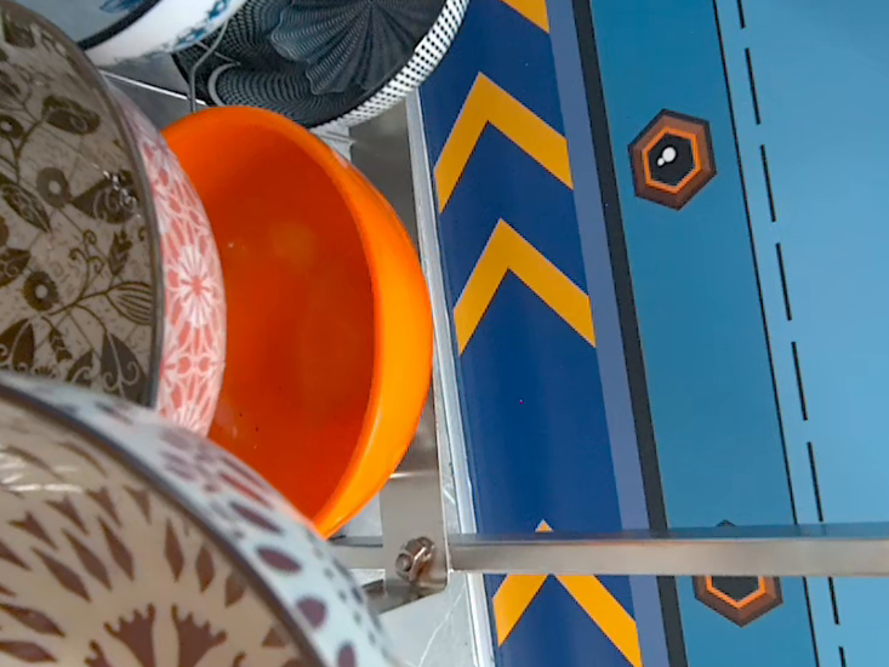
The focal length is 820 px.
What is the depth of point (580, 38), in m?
0.445
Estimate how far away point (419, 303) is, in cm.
20.0
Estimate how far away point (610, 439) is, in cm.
44.6
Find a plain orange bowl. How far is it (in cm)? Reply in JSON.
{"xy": [246, 163], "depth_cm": 21.7}
